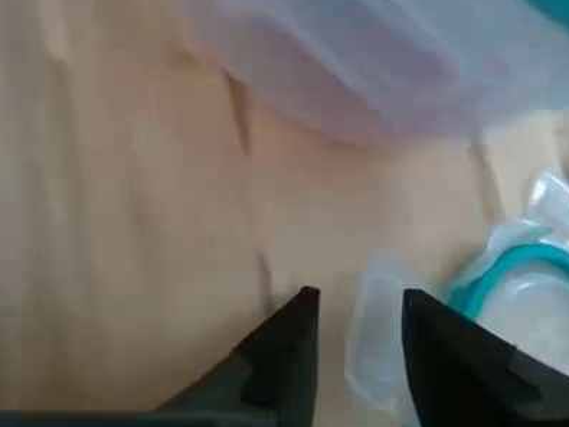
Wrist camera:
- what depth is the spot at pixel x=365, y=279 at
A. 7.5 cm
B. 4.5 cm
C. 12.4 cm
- C. 12.4 cm
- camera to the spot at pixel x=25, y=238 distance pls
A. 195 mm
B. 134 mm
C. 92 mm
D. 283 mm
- C. 92 mm
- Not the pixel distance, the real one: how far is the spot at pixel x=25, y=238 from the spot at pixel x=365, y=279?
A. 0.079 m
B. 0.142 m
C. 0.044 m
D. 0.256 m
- A. 0.079 m
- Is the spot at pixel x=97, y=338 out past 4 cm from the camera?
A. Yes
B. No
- A. Yes
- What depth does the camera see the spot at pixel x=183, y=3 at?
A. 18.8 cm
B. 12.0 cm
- B. 12.0 cm
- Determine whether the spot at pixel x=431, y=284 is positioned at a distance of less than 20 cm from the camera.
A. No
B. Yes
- B. Yes
